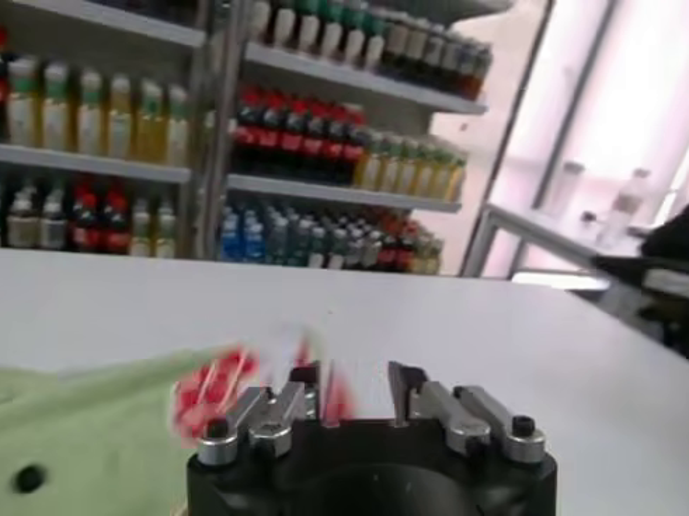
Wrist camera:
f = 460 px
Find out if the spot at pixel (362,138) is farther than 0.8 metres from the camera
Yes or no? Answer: yes
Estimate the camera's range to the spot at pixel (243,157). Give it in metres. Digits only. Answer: 1.37
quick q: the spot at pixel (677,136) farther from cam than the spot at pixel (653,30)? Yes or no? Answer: yes
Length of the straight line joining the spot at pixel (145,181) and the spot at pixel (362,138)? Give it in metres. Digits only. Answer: 0.70
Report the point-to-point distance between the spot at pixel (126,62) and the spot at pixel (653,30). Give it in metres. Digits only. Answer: 2.72
